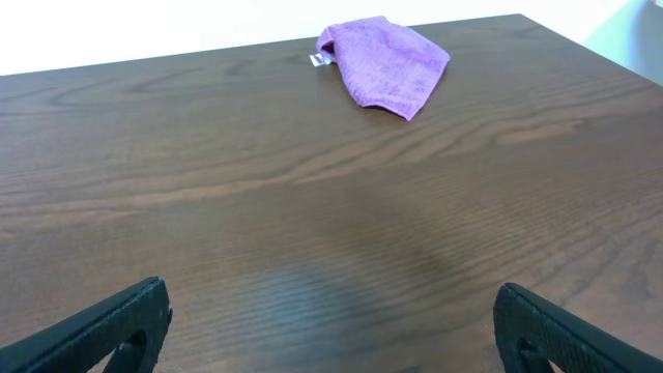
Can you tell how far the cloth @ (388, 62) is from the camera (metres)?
Roughly 0.473 metres from the viewpoint.
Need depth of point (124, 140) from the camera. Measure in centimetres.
It's about 38.4 centimetres away.
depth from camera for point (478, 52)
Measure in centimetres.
It's roughly 52.3 centimetres from the lens.
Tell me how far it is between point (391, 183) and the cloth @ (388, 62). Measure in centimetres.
Just about 23.0 centimetres.
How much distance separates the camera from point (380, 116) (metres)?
Roughly 0.402 metres from the viewpoint.
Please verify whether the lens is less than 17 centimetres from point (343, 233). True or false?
False
